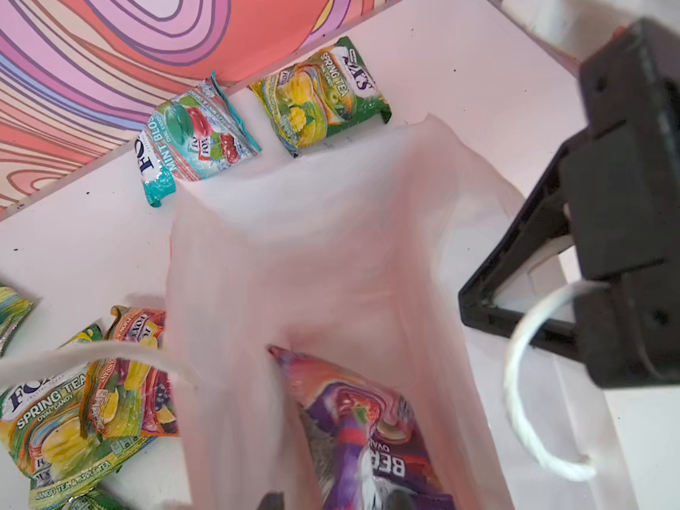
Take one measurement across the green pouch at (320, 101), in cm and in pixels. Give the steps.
Real size ≈ 13.4 cm
Endpoints: (273, 126), (370, 76)
Apparent size = sqrt((370 - 273)^2 + (126 - 76)^2) = 109 px
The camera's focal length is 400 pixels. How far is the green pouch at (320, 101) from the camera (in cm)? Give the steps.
Depth = focal length * real size / apparent size = 400 * 13.4 / 109 = 49.2 cm
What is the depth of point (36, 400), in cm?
39.9
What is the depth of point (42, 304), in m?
0.481
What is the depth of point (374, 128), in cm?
50.5
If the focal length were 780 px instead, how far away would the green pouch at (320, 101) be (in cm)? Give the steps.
Depth = focal length * real size / apparent size = 780 * 13.4 / 109 = 95.9 cm
